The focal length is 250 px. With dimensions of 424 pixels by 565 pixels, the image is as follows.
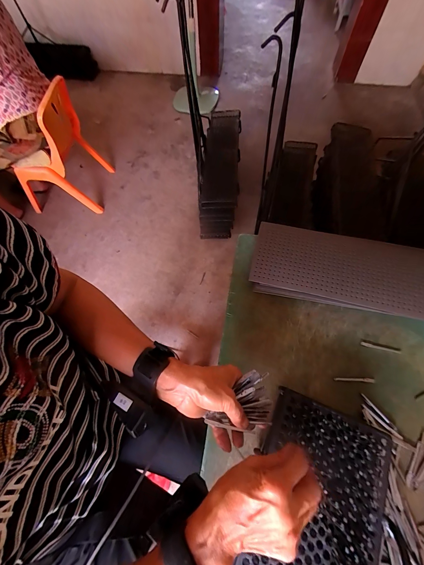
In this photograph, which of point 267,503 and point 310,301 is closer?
point 267,503

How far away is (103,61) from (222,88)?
31.75 inches

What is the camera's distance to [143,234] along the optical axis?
1222 mm

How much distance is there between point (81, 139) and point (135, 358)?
1289 mm

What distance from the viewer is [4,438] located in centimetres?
20.2

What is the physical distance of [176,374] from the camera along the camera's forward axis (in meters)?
0.289

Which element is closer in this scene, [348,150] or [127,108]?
[348,150]

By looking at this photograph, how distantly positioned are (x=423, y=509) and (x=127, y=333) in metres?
0.473

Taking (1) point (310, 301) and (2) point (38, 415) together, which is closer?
(2) point (38, 415)

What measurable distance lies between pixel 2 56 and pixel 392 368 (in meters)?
1.316

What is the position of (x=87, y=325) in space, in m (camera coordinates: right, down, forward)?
(-0.159, 0.055, 0.315)

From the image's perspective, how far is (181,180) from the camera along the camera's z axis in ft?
4.528

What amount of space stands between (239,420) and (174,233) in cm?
106.7

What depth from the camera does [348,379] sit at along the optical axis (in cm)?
41.7

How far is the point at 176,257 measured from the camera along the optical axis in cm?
119.8

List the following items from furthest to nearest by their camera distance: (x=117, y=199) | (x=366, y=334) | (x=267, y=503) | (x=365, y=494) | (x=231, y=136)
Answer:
1. (x=117, y=199)
2. (x=231, y=136)
3. (x=366, y=334)
4. (x=365, y=494)
5. (x=267, y=503)

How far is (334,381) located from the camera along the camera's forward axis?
415 millimetres

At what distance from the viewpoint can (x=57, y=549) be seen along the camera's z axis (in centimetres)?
31.5

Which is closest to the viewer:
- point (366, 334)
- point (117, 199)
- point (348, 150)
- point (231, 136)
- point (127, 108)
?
point (366, 334)

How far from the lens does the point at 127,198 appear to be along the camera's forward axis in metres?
1.346

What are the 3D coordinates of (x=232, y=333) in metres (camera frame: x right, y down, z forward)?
(0.038, 0.094, 0.451)

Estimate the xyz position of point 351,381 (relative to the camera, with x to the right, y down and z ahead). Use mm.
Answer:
(235, 166, 416)

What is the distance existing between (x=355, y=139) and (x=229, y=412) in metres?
1.321
